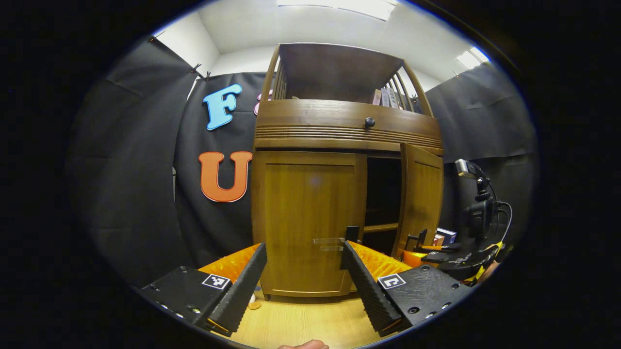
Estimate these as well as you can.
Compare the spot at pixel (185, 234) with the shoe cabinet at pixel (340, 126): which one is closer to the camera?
It looks like the shoe cabinet at pixel (340, 126) is nearer.

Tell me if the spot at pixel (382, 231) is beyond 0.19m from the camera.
Yep.

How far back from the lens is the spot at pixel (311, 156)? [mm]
Estimated at 329mm.

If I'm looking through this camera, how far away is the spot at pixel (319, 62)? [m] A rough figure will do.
It's 0.53m away.

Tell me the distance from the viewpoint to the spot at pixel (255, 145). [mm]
Somewhere near 316mm.

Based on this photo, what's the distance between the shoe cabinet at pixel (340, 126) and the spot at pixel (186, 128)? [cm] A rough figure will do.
79cm or so.

